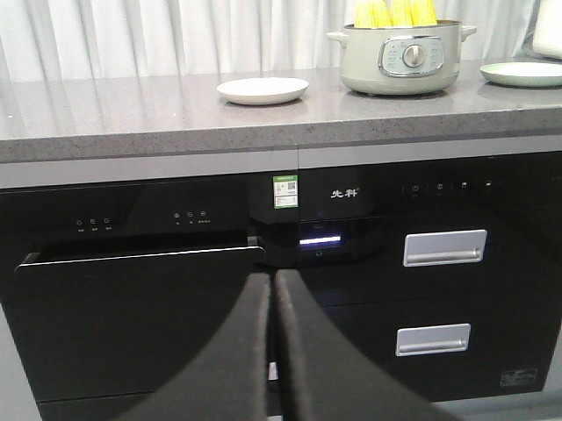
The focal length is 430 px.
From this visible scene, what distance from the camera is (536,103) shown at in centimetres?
79.0

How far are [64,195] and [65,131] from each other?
0.112 m

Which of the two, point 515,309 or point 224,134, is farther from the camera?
point 515,309

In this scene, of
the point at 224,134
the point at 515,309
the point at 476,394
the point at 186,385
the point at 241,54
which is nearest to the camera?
the point at 186,385

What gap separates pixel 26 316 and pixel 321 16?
3.457 feet

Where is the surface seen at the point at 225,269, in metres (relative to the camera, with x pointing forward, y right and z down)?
(0.842, -0.088, 0.150)

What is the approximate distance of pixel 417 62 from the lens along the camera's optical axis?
0.816 m

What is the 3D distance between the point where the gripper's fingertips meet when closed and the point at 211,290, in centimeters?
75.4

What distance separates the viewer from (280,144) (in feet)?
2.514

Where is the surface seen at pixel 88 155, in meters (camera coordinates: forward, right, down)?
(0.732, -0.306, -0.061)

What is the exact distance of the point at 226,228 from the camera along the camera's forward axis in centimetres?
83.2

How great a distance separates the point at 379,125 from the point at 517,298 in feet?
1.763

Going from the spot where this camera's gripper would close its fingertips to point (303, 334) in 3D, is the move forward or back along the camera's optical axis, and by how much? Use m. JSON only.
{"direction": "back", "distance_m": 0.039}

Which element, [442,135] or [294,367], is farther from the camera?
[442,135]

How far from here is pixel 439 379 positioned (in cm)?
103.8

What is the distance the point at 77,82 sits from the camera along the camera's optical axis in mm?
1256

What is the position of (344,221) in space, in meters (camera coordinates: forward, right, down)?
(0.844, 0.143, 0.057)

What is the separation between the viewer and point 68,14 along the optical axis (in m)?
1.225

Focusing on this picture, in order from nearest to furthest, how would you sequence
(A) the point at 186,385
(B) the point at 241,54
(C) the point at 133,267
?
(A) the point at 186,385 < (C) the point at 133,267 < (B) the point at 241,54

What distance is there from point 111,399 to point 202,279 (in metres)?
0.386

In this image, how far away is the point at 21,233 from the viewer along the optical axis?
2.585 feet

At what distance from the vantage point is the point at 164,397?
62mm

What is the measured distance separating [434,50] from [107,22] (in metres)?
0.876

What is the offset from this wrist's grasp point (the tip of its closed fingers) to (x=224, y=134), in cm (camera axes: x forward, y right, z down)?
(62.9, -8.1, -13.0)

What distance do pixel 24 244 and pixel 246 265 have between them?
0.406 m

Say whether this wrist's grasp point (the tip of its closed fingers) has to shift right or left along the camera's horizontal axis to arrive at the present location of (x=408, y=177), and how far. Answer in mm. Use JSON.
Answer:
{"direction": "right", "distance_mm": 257}

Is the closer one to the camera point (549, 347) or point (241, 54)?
point (549, 347)
